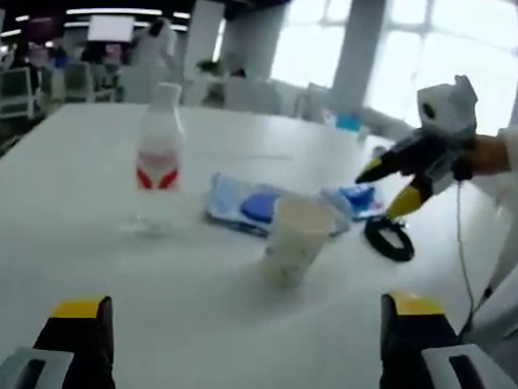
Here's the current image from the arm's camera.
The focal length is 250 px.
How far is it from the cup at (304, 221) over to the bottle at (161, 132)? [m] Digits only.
0.170
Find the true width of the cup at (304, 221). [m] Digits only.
0.055
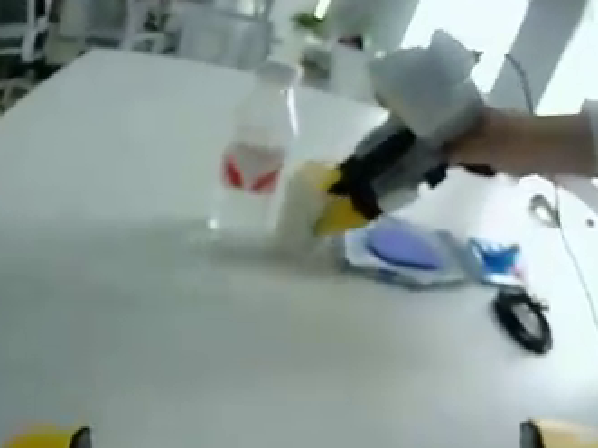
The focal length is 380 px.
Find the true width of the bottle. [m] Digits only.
0.050
